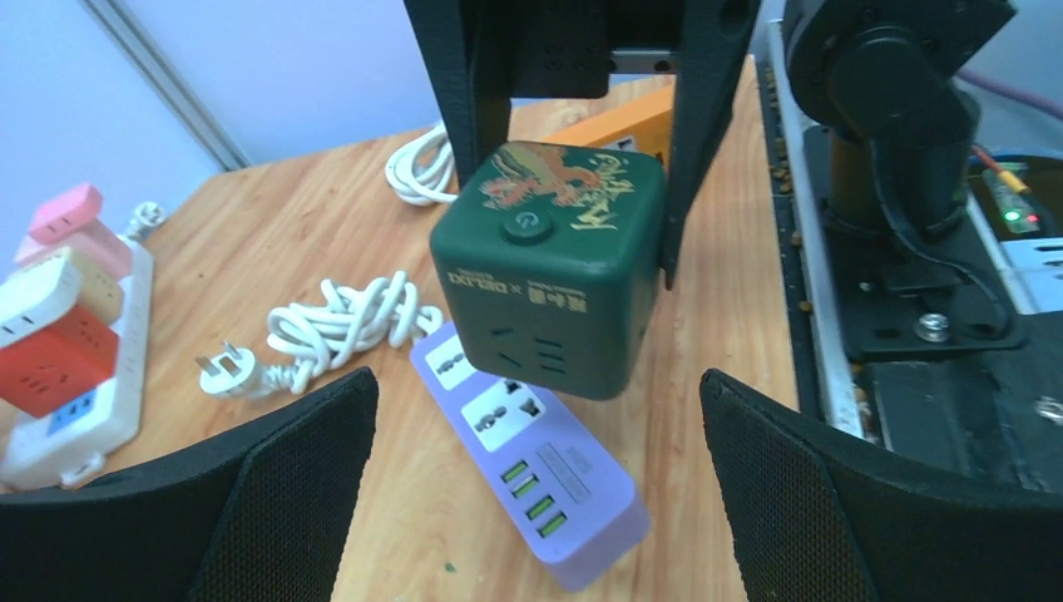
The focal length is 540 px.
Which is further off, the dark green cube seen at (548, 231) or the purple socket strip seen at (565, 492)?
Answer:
purple socket strip
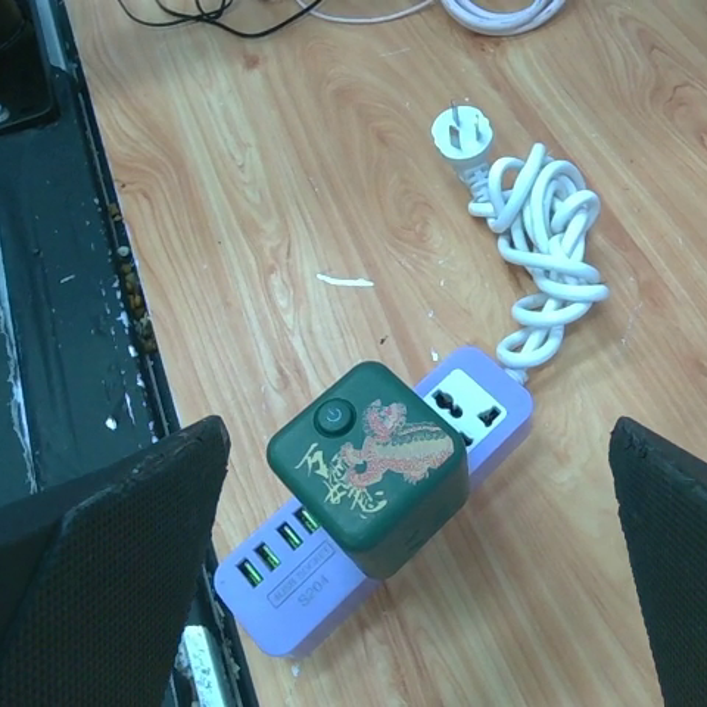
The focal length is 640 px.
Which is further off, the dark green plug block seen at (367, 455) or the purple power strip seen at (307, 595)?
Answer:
purple power strip
